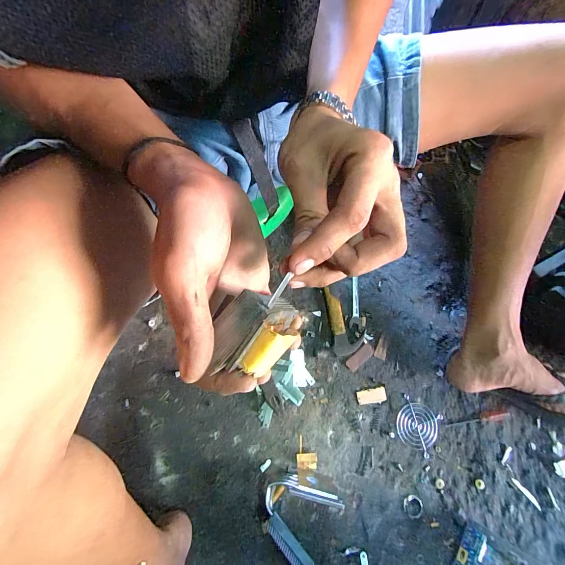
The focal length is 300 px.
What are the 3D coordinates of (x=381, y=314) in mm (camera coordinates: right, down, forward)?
(198, 60, 600)

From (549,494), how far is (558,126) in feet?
1.931

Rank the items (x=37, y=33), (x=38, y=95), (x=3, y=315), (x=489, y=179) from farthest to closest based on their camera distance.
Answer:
(x=489, y=179) > (x=38, y=95) > (x=37, y=33) > (x=3, y=315)

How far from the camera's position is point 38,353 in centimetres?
15.7

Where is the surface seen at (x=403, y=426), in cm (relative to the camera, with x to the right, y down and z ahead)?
(21.2, 24.9, 53.8)

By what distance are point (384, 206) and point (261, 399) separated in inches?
17.76

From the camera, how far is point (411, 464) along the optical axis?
0.528 metres

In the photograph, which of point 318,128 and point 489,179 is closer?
point 318,128

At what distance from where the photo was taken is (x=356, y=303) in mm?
604

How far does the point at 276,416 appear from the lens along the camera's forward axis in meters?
0.542

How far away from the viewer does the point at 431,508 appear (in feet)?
1.680

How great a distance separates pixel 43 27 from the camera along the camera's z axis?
17.4 cm

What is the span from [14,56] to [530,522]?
0.847 m

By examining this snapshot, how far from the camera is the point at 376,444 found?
53.3cm

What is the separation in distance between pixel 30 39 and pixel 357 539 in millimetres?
686

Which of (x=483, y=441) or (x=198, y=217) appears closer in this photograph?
(x=198, y=217)

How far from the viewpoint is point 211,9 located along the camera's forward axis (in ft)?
0.652

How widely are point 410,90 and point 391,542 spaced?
67.4cm

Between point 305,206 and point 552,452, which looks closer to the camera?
point 305,206

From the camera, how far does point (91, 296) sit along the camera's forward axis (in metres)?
0.197

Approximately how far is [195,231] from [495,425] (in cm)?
64.3

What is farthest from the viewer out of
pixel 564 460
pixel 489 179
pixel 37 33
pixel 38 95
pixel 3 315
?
pixel 564 460

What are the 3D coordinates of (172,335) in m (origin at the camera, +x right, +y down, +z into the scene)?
(-0.206, 0.097, 0.581)
